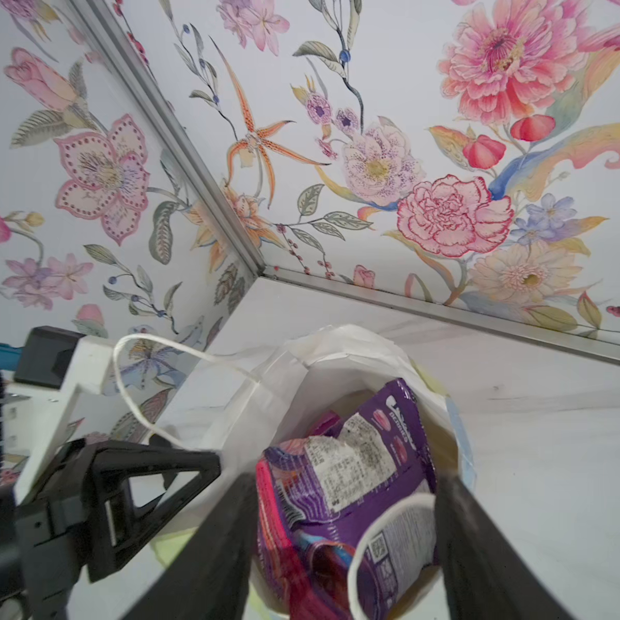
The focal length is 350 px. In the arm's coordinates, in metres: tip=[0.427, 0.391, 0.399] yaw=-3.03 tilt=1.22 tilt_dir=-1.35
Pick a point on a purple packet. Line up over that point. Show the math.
Purple packet: pixel (337, 481)
Spot straight below the gripper: (422, 573)
Error right in the picture ≈ -0.042 m
Error up in the picture ≈ 0.041 m
Picture right, in the arm's axes = (cos(yaw), sin(yaw)) = (cos(-3.03), sin(-3.03)) = (-0.994, -0.111)
Picture up, in the arm's axes = (-sin(yaw), cos(yaw)) = (0.111, -0.994)
Move = error right × picture right + error up × picture up = -0.042 × (-0.994, -0.111) + 0.041 × (0.111, -0.994) = (0.046, -0.036) m
Goal = tip + move = (0.427, 0.391) + (0.046, -0.036) = (0.473, 0.355) m
Distance to move = √(0.046² + (-0.036)²) = 0.058 m
Lined up before the move (within 0.02 m)? 0.058 ≥ 0.02, so no
